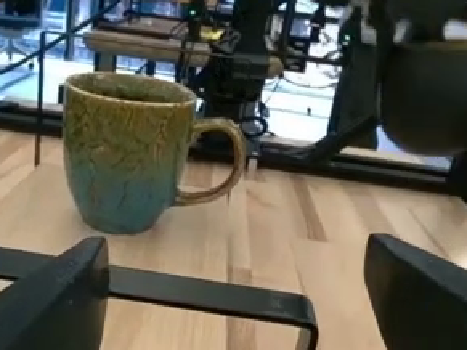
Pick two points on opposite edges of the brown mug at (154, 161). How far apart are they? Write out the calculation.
Physical size ~ 12.6 cm
Edge pixels: (154, 77), (154, 223)
Apparent size = 223 - 77 = 146 px
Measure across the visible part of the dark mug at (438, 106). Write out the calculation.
Physical size ~ 11.1 cm
Edge pixels: (438, 42), (438, 156)
Apparent size = 156 - 42 = 114 px
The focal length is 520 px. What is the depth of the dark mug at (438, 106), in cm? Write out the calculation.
Depth = focal length * physical size / apparent size = 520 * 11.1 / 114 = 50.6 cm
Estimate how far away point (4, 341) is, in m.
0.06
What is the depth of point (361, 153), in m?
0.86
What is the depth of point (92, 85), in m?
0.44
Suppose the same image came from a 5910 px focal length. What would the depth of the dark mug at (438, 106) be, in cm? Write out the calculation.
Depth = focal length * physical size / apparent size = 5910 * 11.1 / 114 = 575.4 cm
